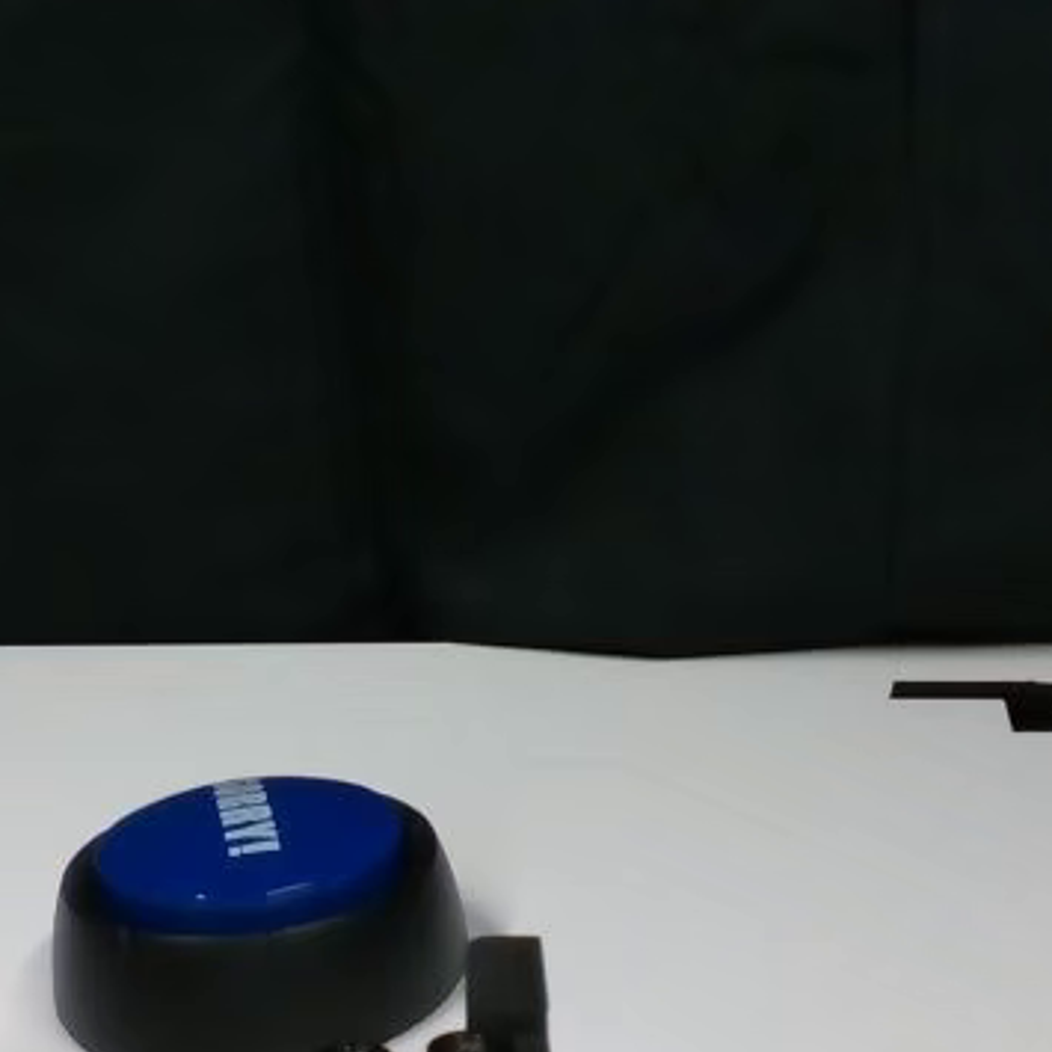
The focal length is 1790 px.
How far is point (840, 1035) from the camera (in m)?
0.347
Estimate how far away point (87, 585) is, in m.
0.624
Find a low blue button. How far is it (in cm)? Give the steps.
Location: (244, 854)
Opposite edges: (96, 869), (403, 845)
Apparent span = √((403 - 96)² + (869 - 845)²) = 308 px
Real span ≈ 6.3 cm
Depth = focal length × real span / apparent span = 1790 × 6.3 / 308 = 36.6 cm
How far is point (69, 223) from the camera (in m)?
0.566
